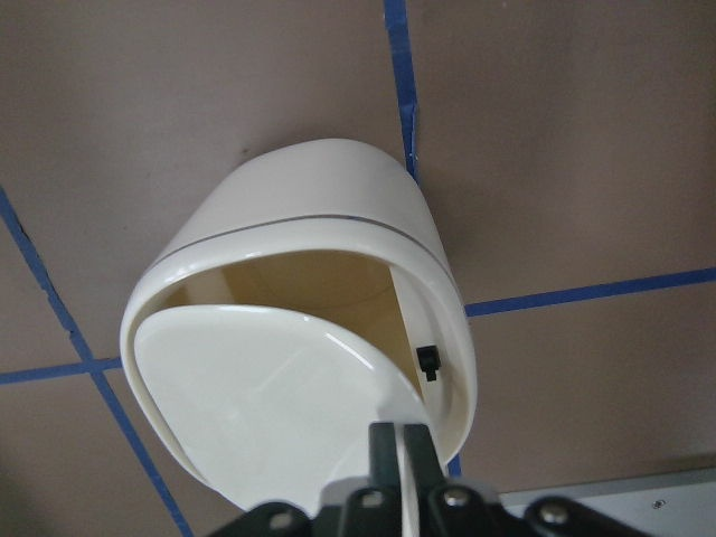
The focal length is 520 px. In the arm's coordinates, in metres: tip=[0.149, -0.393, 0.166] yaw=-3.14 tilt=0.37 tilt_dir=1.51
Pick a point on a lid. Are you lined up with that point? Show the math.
Lid: pixel (266, 394)
Spot straight below the gripper: (386, 239)
Gap right in the image ≈ -0.044 m
Gap up in the image ≈ 0.008 m, ignoring height (the point only appears below the landing spot because of the viewpoint)
Image right, in the arm's axes = (cos(yaw), sin(yaw)) = (cos(-3.14), sin(-3.14)) = (-1.000, -0.002)
Image up, in the arm's axes = (-sin(yaw), cos(yaw)) = (0.002, -1.000)
Move = gap right · image right + gap up · image up = -0.044 · (-1.000, -0.002) + 0.008 · (0.002, -1.000) = (0.044, -0.008) m
Goal = tip + move = (0.149, -0.393) + (0.044, -0.008) = (0.193, -0.401) m
Length of the move = √(0.044² + (-0.008)²) = 0.045 m
Lined up (within 0.02 m)? 0.045 ≥ 0.02, so no
